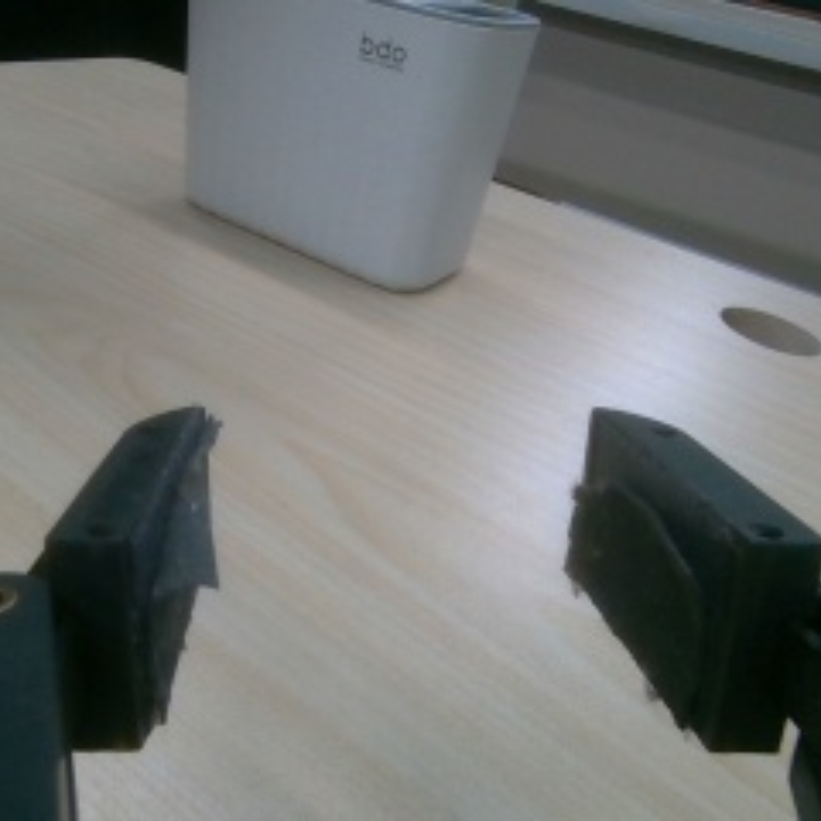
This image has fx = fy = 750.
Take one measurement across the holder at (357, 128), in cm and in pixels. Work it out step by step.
Actual size ≈ 14.5 cm
Opposite edges: (186, 145), (501, 145)
Apparent size = 501 − 186 = 315 px
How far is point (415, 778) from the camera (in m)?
0.150
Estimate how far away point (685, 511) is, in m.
0.079
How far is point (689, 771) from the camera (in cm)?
16.1
